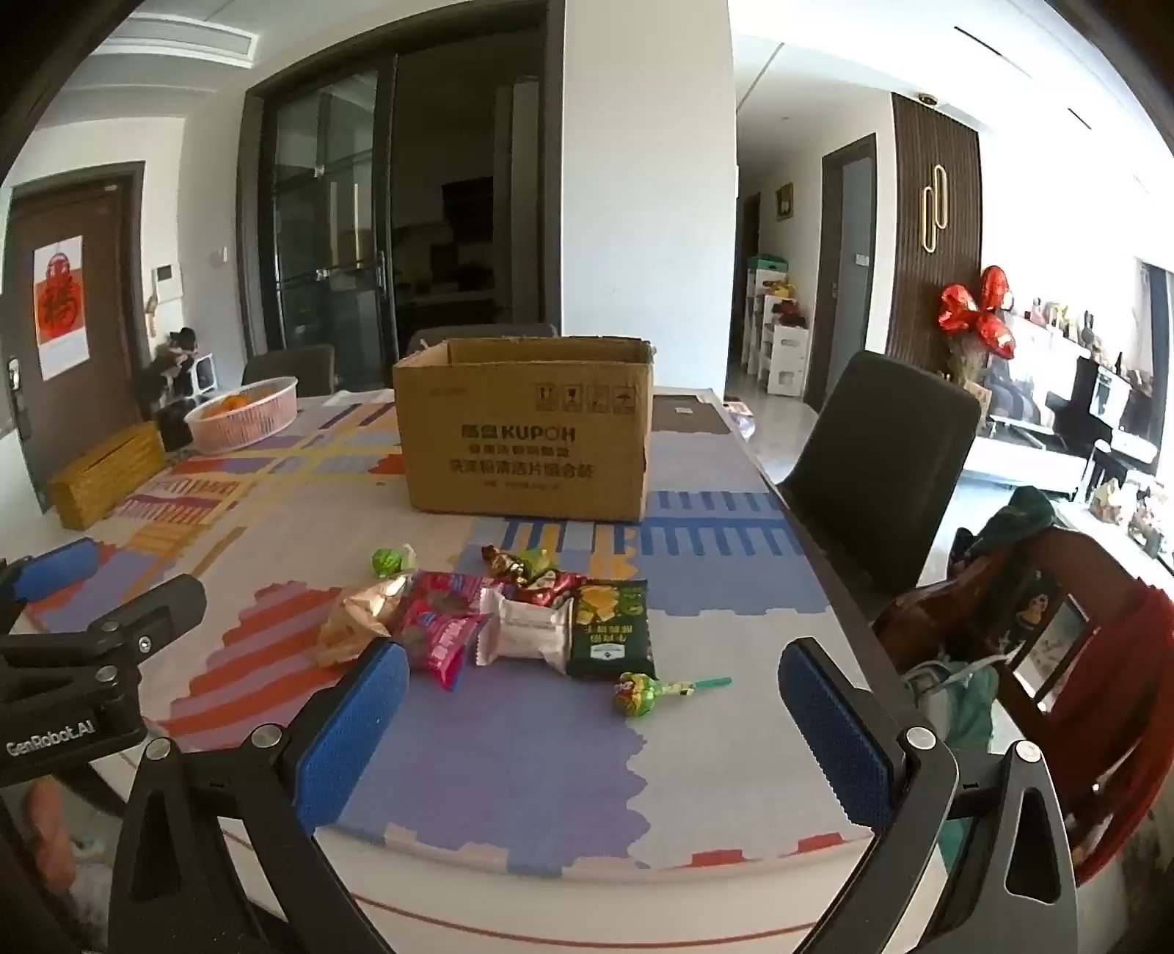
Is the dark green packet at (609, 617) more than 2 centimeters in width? Yes
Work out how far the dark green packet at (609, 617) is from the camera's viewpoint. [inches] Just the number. 11.5
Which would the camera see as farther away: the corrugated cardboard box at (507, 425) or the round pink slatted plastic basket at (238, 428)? round pink slatted plastic basket
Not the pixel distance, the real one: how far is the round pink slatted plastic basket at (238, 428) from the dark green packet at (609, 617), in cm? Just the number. 74.1
